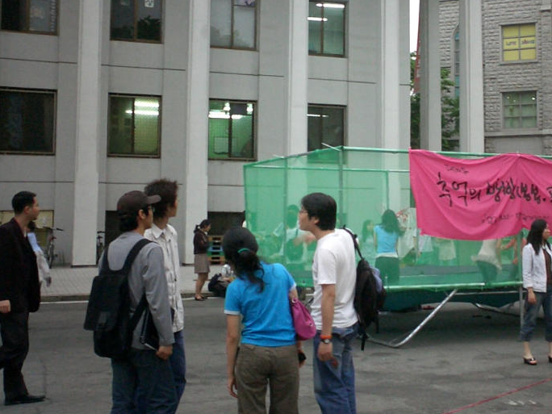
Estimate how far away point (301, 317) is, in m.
5.135
